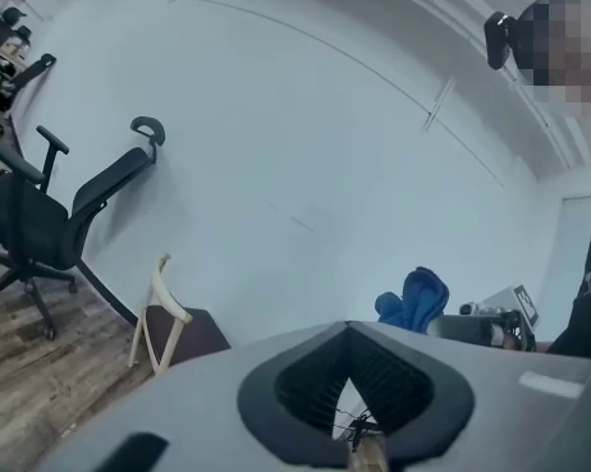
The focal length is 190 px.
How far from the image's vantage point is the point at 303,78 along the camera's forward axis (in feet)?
3.201

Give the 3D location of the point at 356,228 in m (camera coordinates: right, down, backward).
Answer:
(0.319, -0.041, -0.983)

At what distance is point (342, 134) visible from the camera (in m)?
0.975

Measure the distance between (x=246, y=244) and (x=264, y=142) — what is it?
548 millimetres

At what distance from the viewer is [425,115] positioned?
944 millimetres

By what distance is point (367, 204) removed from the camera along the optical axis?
977 millimetres

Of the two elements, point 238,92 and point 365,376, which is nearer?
point 365,376

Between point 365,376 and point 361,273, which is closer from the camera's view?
point 365,376

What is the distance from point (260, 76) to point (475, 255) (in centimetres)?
181.8

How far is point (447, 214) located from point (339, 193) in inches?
27.76

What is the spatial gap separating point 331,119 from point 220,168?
665mm

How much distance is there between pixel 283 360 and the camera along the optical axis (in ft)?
0.244

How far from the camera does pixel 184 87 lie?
100.1cm

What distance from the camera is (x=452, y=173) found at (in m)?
0.946

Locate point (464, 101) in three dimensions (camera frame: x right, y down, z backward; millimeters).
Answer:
(1228, -1053, -916)

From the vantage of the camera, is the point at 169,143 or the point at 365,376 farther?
the point at 169,143

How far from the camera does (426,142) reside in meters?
0.949
